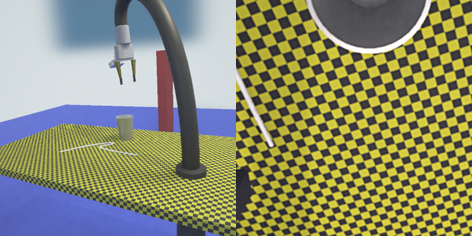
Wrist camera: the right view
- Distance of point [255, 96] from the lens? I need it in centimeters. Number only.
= 36.2
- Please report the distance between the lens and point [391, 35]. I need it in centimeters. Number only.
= 23.5
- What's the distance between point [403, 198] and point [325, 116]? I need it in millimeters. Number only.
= 151
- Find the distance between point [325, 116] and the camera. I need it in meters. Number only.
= 0.369
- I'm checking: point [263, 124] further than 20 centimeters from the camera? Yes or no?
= Yes.
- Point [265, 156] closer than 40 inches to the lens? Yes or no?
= Yes.
